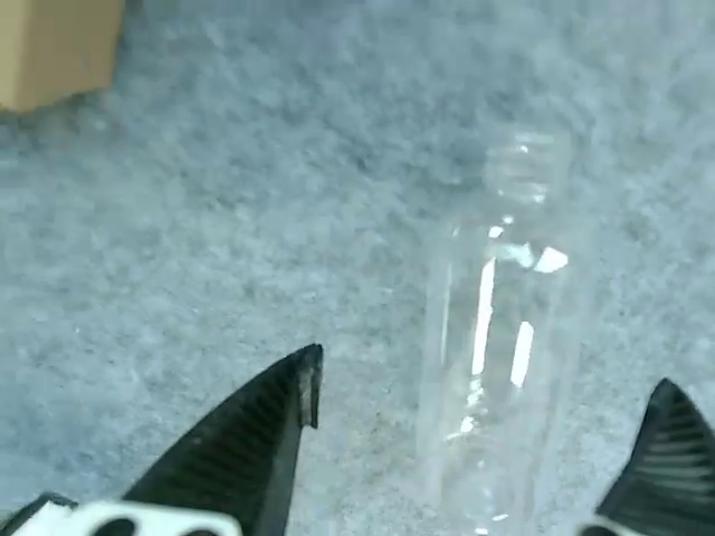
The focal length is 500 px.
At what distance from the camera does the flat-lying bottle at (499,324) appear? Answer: 6in
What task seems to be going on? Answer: The gripper seems to be reaching to pick up a clear bottle.
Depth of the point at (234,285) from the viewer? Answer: 6in
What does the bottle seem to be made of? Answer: It seems to be made of clear plastic.
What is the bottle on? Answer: The bottle is on a mottled grey surface.
